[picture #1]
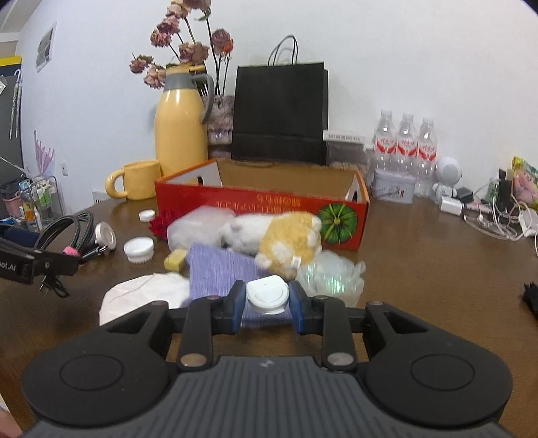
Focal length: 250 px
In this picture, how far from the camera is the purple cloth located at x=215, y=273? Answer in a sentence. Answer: Looking through the camera, the purple cloth located at x=215, y=273 is about 9.3 in away.
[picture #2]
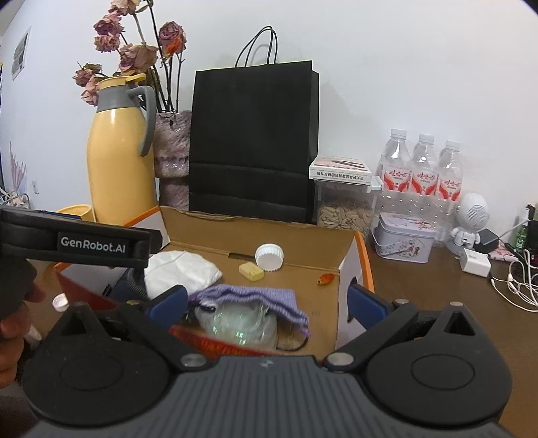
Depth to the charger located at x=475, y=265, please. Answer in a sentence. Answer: From where the picture was taken, the charger located at x=475, y=265 is about 13.3 in away.
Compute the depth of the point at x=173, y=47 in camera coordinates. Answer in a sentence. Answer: In this image, the depth of the point at x=173, y=47 is roughly 12.0 in.
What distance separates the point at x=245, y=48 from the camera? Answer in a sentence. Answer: The distance between the lens and the point at x=245, y=48 is 18.7 in.
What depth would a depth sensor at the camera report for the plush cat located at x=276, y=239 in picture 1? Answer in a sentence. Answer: The distance from the camera to the plush cat located at x=276, y=239 in picture 1 is 9.2 in.
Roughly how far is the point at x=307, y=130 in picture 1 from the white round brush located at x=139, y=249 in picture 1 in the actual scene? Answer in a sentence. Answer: Taking depth into account, the point at x=307, y=130 in picture 1 and the white round brush located at x=139, y=249 in picture 1 are 19.0 in apart.
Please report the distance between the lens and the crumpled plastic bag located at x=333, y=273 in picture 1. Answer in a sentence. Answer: The scene depth at the crumpled plastic bag located at x=333, y=273 in picture 1 is 7.4 in.
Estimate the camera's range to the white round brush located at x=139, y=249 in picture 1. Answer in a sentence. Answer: Along the camera's viewing axis, the white round brush located at x=139, y=249 in picture 1 is 11.2 in out.
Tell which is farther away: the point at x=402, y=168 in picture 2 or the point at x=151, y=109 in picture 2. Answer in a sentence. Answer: Of the point at x=402, y=168 in picture 2 and the point at x=151, y=109 in picture 2, the one with the larger depth is the point at x=402, y=168 in picture 2.
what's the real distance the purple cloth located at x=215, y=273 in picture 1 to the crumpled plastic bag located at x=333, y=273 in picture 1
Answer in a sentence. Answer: The real-world distance between the purple cloth located at x=215, y=273 in picture 1 and the crumpled plastic bag located at x=333, y=273 in picture 1 is approximately 4.4 in.
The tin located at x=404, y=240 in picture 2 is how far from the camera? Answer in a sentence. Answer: The z-distance from the camera to the tin located at x=404, y=240 in picture 2 is 15.2 in.
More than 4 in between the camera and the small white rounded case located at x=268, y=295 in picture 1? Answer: Yep
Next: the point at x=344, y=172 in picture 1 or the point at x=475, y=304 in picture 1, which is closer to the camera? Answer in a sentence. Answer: Between the point at x=344, y=172 in picture 1 and the point at x=475, y=304 in picture 1, the one that comes first in depth is the point at x=475, y=304 in picture 1.
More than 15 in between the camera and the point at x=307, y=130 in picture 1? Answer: Yep
